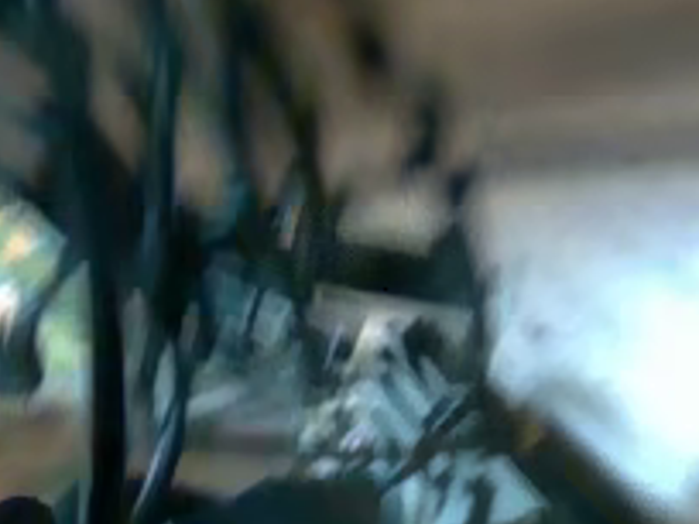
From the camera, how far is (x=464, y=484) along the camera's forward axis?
20.63 inches

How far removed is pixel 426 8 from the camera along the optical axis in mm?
634

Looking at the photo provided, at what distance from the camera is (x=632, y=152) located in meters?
0.453

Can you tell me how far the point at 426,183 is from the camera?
0.627 metres

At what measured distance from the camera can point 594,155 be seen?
47.7 centimetres

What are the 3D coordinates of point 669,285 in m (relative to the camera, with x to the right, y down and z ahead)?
(0.126, 0.010, 0.430)

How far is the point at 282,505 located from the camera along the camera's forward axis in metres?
0.403

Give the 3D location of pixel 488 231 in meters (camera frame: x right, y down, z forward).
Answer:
(0.070, -0.015, 0.561)

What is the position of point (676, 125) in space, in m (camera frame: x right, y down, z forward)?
(0.129, -0.054, 0.427)

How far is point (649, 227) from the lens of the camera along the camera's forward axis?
0.442 metres

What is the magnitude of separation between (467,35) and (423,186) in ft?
0.295

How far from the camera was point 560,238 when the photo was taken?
0.501 m

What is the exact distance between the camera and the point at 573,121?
0.494m
